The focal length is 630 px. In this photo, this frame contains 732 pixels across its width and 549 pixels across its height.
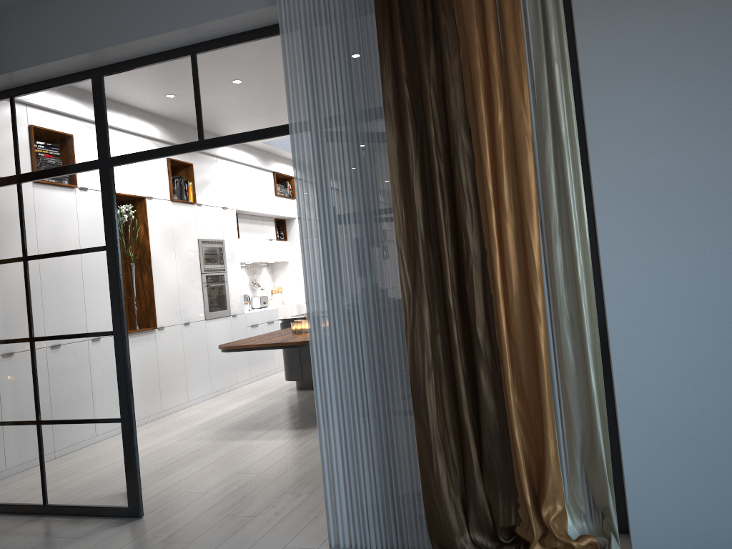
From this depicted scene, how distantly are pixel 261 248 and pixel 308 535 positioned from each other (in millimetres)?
6865

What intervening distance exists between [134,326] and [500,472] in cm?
522

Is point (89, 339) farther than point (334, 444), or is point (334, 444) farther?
point (89, 339)

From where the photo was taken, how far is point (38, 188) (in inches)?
157

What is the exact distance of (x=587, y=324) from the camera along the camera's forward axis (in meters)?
2.62

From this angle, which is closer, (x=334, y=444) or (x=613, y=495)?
(x=613, y=495)

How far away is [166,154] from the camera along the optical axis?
3.67 meters

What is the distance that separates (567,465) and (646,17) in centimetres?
193

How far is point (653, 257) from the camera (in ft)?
8.74

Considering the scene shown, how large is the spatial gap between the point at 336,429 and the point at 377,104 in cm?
157

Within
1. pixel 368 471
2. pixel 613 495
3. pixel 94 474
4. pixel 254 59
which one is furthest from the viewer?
pixel 94 474

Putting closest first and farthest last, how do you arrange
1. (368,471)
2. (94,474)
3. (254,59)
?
(368,471)
(254,59)
(94,474)

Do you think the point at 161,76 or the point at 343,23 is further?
the point at 161,76

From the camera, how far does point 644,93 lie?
267 centimetres

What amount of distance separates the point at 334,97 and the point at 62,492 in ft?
9.68

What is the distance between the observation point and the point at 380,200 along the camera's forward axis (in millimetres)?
3014

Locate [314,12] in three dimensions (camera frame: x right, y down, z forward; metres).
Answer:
(-0.25, -1.21, 3.11)

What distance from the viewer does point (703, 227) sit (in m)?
2.60

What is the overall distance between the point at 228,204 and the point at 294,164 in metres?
5.64

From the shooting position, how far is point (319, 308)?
3.09m

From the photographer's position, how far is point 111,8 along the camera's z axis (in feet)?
11.6

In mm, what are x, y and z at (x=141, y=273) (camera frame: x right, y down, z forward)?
(-2444, 169, 6889)

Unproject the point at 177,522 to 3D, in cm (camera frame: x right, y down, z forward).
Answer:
(-107, 151, 361)
